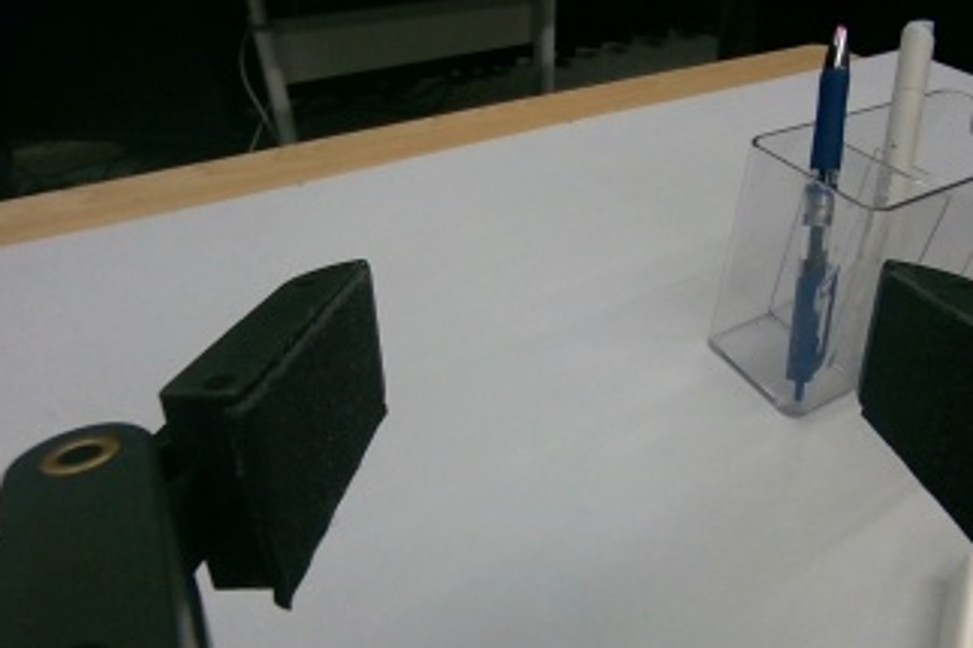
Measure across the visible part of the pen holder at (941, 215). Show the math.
Physical size ≈ 15.5 cm
Edge pixels: (709, 339), (972, 128)
Size in the image = sqrt((972 - 709)^2 + (339 - 128)^2) = 337 px
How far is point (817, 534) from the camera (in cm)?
23.8
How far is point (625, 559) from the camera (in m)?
0.228
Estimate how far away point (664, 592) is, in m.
0.220
